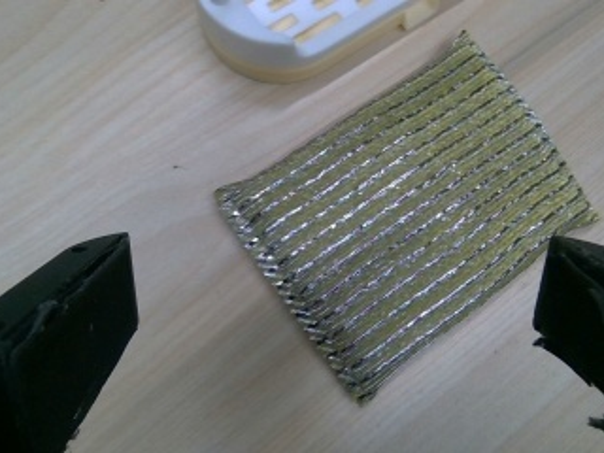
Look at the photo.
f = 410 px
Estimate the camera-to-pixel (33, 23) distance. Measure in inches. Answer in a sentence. It's 6.6 inches away.
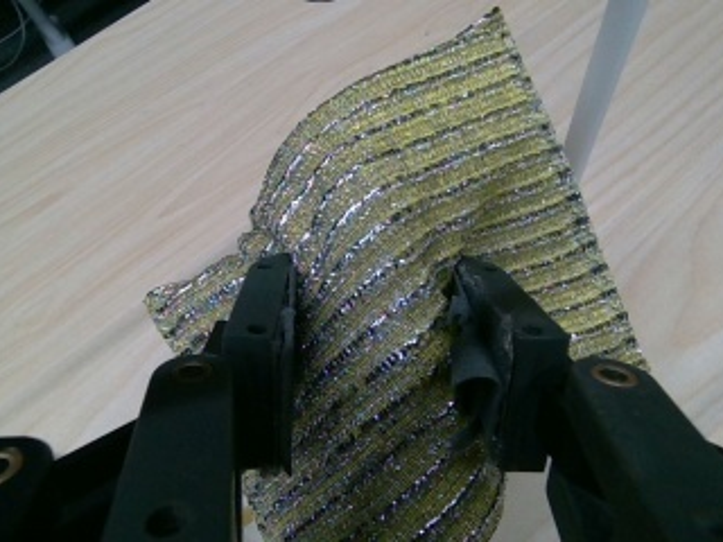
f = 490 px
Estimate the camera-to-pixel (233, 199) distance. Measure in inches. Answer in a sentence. It's 9.1 inches away.
